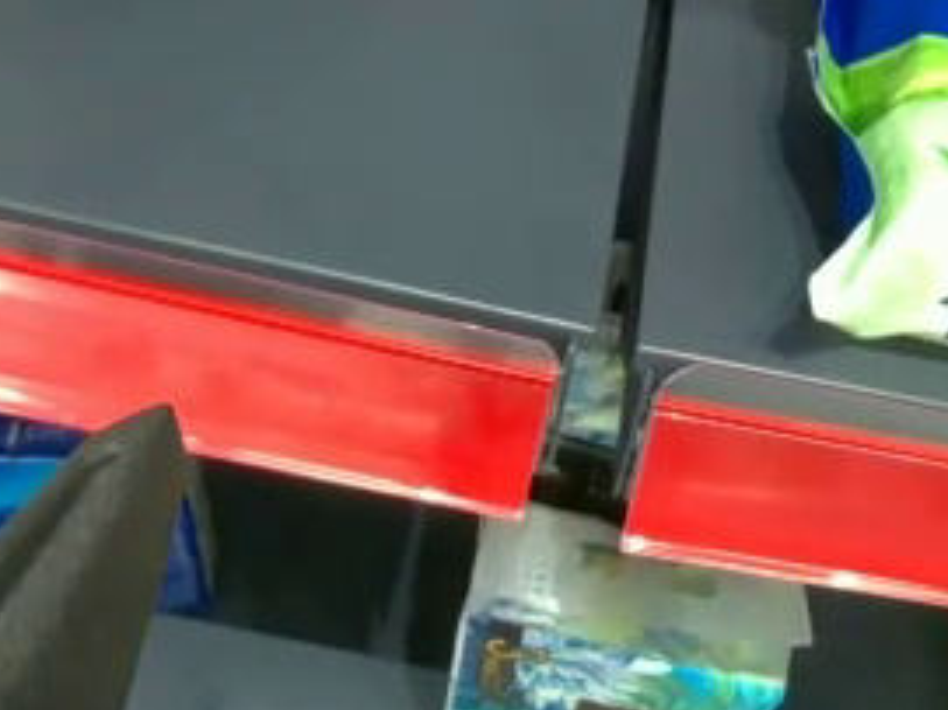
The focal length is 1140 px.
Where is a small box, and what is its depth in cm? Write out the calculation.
Position in the image: (620, 648)
Edge pixels: (459, 627), (776, 701)
Apparent span = √((776 − 459)² + (701 − 627)²) = 326 px
Actual span ≈ 13.7 cm
Depth = focal length × actual span ÷ apparent span = 1140 × 13.7 ÷ 326 = 47.9 cm
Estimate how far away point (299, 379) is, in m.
0.258
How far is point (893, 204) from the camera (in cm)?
24.6
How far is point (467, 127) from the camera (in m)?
0.287
